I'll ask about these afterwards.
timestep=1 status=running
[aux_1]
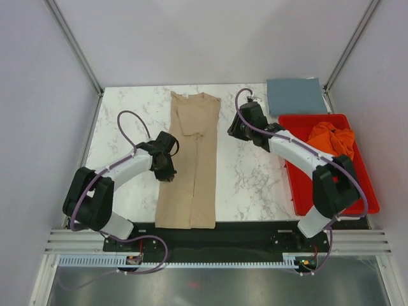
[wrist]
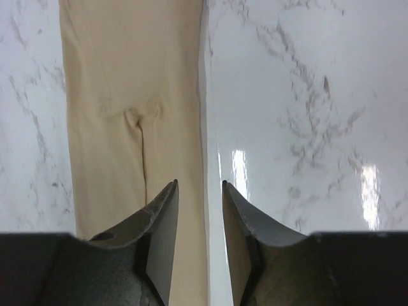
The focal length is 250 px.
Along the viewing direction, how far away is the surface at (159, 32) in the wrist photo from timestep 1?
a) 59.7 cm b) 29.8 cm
b) 29.8 cm
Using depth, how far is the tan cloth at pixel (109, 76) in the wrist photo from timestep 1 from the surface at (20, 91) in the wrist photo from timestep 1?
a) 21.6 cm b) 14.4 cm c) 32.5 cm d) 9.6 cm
a) 21.6 cm
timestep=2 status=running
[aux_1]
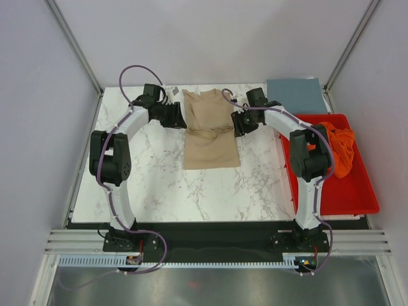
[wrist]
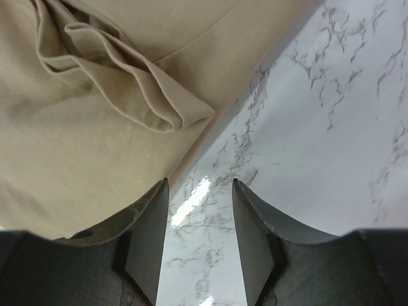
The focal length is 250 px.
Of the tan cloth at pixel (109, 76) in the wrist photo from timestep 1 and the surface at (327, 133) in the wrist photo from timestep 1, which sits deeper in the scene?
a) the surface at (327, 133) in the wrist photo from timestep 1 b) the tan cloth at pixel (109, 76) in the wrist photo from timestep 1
b) the tan cloth at pixel (109, 76) in the wrist photo from timestep 1
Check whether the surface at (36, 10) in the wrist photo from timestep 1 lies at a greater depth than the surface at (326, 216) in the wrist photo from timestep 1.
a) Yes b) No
a) Yes
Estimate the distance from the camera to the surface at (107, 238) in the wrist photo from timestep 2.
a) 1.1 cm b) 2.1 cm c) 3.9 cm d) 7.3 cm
d) 7.3 cm
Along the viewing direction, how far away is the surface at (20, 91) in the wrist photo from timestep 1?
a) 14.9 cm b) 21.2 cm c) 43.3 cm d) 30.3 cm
c) 43.3 cm
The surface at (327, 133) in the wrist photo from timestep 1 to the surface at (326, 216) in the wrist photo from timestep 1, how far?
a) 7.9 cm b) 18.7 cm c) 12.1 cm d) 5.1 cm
a) 7.9 cm
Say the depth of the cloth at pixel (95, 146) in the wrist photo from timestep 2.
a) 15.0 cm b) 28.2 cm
a) 15.0 cm
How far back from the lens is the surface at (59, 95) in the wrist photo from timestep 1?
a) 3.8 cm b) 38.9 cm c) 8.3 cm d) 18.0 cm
b) 38.9 cm
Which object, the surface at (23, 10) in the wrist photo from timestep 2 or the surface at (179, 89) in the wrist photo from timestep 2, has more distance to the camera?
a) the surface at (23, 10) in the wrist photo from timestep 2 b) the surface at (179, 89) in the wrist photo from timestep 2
a) the surface at (23, 10) in the wrist photo from timestep 2
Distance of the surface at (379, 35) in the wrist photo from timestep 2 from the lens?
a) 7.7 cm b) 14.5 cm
b) 14.5 cm
